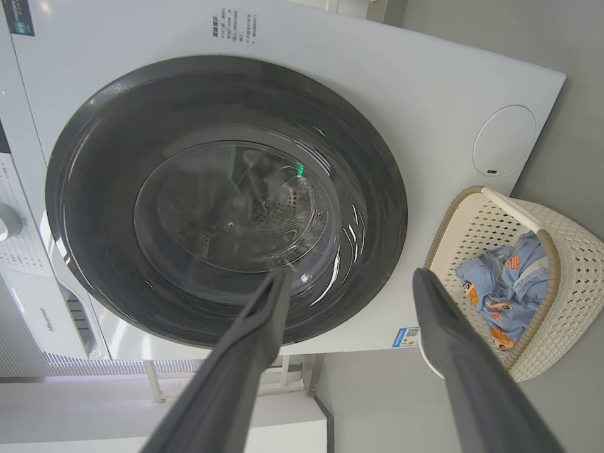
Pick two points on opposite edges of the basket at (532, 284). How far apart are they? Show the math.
Real span ≈ 24.0 cm
Opposite edges: (452, 204), (582, 334)
Span in pixels = √((582 - 452)² + (334 - 204)²) = 184 px
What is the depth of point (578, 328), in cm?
36.9
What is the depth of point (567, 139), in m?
0.456
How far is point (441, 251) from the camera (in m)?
0.549
